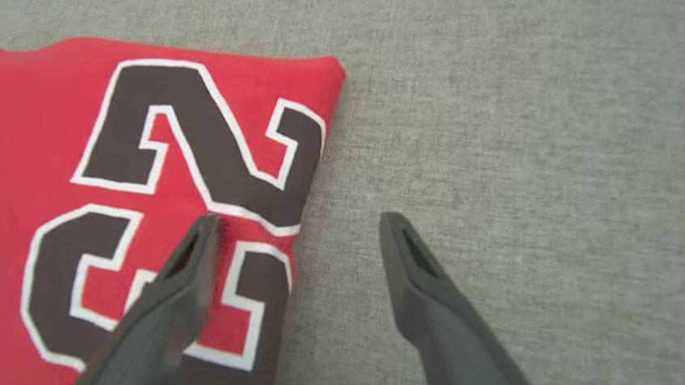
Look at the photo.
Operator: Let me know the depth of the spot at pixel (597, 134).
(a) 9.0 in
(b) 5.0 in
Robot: b
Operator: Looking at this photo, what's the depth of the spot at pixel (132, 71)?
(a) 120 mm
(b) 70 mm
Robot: a
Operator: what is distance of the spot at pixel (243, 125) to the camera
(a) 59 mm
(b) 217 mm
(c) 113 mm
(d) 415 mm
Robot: c
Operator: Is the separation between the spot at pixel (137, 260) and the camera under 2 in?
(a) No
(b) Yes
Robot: a
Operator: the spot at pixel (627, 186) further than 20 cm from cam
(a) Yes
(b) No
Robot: b
